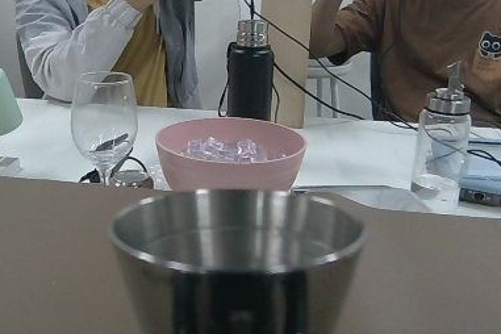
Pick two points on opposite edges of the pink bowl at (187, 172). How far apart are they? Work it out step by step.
Physical size ≈ 17.4 cm
Opposite edges: (158, 153), (303, 153)
Size in the image = 303 − 158 = 145 px
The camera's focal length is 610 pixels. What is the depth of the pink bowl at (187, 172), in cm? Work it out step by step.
Depth = focal length × physical size / size in the image = 610 × 17.4 / 145 = 73.2 cm
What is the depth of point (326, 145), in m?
1.08
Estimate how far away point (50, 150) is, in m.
1.03
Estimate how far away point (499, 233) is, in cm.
52.5
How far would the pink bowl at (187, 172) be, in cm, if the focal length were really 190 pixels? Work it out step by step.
Depth = focal length × physical size / size in the image = 190 × 17.4 / 145 = 22.8 cm
